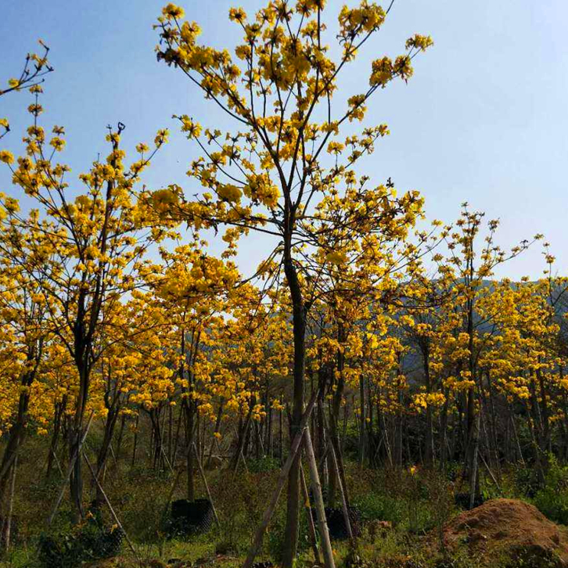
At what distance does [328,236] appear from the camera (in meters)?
4.20

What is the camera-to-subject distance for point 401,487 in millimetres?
9522

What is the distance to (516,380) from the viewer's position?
11.9 m

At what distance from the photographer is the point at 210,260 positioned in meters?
3.81

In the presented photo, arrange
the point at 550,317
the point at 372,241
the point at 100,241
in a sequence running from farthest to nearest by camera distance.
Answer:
the point at 550,317 → the point at 100,241 → the point at 372,241

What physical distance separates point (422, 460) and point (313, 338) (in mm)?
13303

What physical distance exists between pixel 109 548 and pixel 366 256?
5.35 m

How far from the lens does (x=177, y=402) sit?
86.0 feet

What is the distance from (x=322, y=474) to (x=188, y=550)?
3816 mm

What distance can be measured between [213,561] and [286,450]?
16.2m

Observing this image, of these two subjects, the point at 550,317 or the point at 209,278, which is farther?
the point at 550,317

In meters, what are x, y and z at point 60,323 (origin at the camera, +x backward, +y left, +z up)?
(-5.95, 3.03, -0.54)

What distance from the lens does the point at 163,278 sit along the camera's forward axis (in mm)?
5577

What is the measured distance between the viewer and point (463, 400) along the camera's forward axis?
45.6ft

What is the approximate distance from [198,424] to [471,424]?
594 cm

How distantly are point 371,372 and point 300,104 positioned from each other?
524cm

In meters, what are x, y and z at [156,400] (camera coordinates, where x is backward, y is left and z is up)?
(-9.27, 2.68, -2.47)

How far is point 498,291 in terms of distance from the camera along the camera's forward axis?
32.4ft

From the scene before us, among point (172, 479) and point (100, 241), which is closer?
point (100, 241)

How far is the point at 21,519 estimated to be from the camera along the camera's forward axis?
8496 mm

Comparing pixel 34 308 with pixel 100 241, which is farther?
pixel 34 308

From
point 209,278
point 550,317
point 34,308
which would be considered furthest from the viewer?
point 550,317

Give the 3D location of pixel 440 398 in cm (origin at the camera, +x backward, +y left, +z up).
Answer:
(-854, -304, -222)
